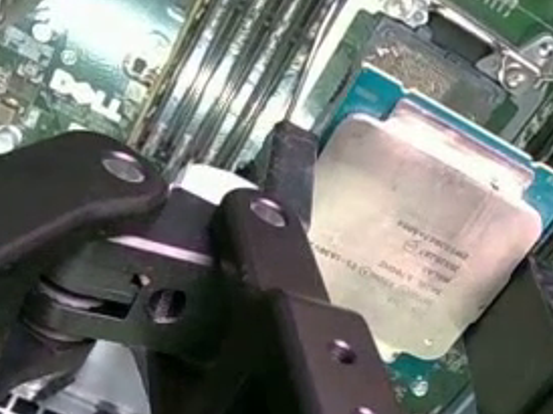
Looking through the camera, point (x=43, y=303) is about 10.3 centimetres away.
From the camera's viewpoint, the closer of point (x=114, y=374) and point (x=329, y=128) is point (x=329, y=128).
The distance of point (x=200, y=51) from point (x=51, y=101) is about 5.9 centimetres.
